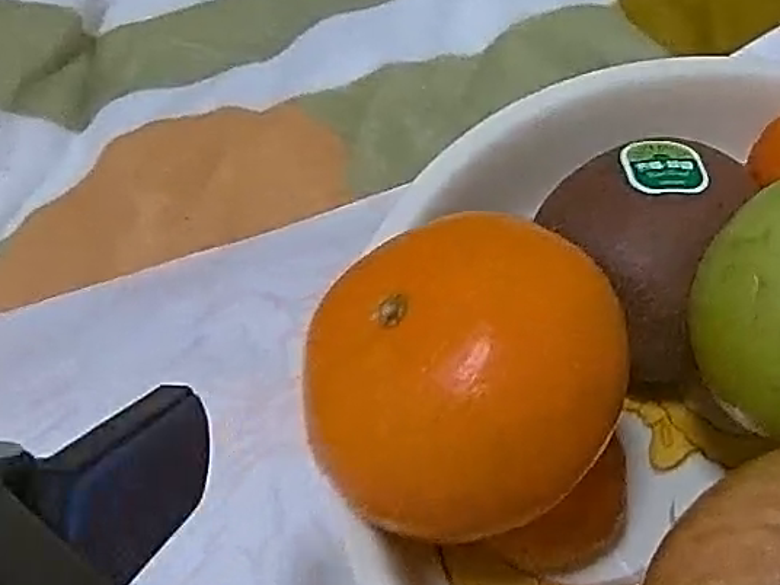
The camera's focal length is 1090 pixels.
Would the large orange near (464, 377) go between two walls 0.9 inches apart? nope
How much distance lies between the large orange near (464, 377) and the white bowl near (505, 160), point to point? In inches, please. roughly 3.6 inches
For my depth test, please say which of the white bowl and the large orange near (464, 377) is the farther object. the white bowl
